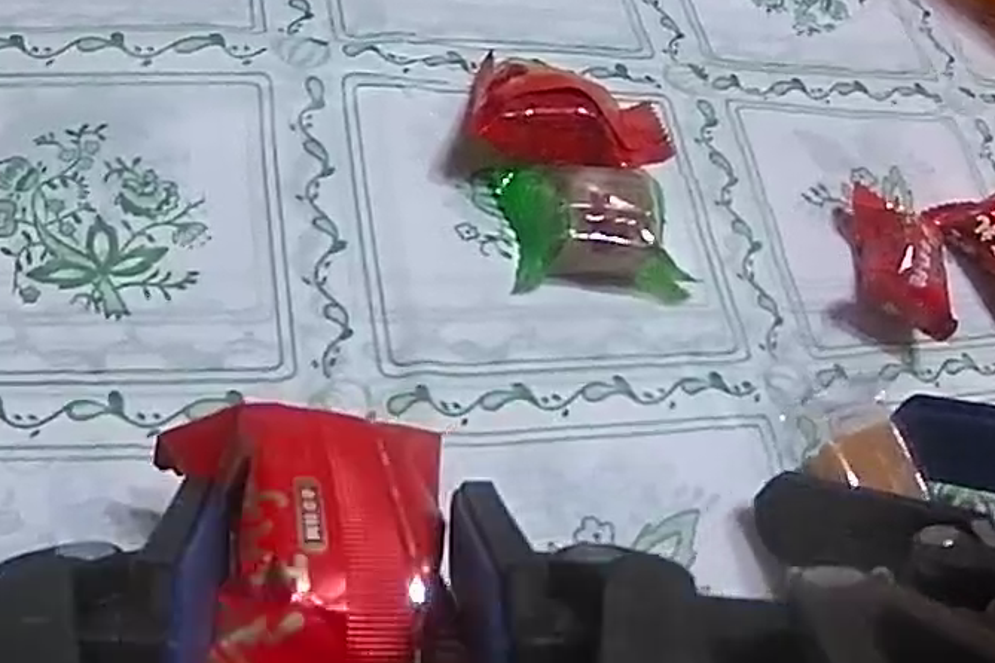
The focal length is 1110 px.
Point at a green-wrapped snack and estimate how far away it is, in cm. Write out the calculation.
Location: (583, 223)
Edge pixels: (583, 280), (588, 169)
Size in the image = √((588 − 583)² + (280 − 169)²) = 111 px
True size ≈ 2.4 cm
Distance from the camera = focal length × true size / size in the image = 1110 × 2.4 / 111 = 24.0 cm
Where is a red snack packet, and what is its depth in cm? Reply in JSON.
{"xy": [327, 598], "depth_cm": 13.0}
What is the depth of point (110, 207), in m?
0.229
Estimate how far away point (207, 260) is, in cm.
22.6
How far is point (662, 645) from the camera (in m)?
0.083
